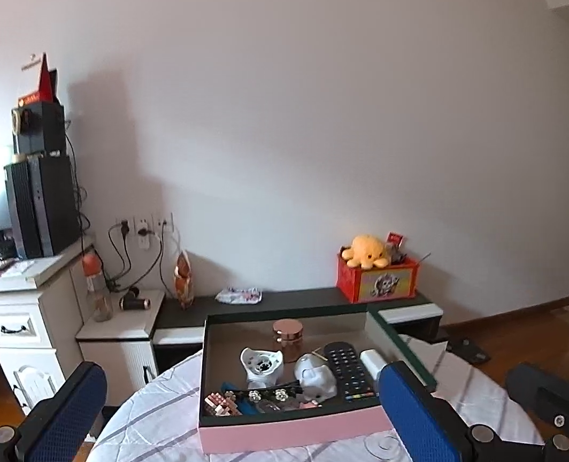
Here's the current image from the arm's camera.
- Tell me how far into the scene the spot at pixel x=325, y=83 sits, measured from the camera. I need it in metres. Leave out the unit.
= 1.35
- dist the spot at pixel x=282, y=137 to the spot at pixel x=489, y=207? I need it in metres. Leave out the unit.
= 1.24
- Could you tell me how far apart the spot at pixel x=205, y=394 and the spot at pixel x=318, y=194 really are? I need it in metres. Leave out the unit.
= 1.18
